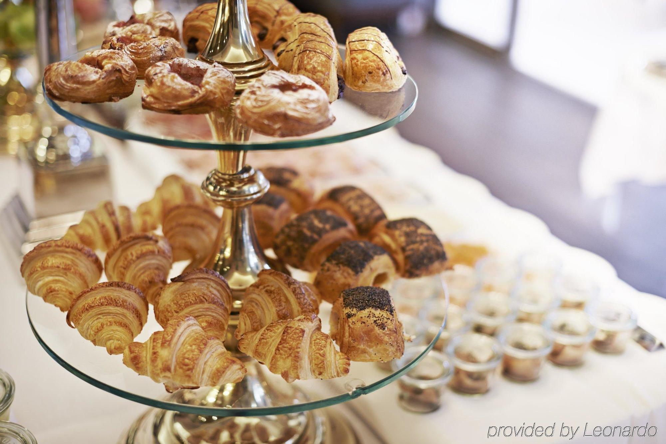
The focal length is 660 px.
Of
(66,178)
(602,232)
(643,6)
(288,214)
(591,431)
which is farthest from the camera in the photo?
(643,6)

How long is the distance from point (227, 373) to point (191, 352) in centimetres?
4

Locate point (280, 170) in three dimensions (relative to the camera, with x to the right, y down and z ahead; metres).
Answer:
(-0.09, -0.09, 1.17)

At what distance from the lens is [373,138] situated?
1.64 m

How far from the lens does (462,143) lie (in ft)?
11.2

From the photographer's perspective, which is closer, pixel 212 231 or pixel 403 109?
pixel 403 109

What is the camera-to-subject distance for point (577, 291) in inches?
42.7

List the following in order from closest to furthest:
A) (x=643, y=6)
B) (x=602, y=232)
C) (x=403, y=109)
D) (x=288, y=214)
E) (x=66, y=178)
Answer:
1. (x=403, y=109)
2. (x=288, y=214)
3. (x=66, y=178)
4. (x=602, y=232)
5. (x=643, y=6)

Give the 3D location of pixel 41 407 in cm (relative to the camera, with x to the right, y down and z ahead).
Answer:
(-41, 26, 93)

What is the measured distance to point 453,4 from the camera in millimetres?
4992

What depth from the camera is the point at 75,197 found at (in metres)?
1.30

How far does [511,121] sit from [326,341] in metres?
3.15

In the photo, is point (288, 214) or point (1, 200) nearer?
point (288, 214)

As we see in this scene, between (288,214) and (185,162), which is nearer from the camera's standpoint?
(288,214)

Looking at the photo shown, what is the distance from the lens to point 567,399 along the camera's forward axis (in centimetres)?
93

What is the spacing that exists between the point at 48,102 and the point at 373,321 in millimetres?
431

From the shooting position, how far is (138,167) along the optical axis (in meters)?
1.48

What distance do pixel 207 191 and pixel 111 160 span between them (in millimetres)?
734

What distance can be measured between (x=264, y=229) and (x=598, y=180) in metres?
2.05

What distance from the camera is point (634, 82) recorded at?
224cm

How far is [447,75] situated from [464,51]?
0.53 meters

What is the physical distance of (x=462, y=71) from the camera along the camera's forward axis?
14.2 ft

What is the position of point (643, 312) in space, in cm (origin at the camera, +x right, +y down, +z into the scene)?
(52, 15, 110)
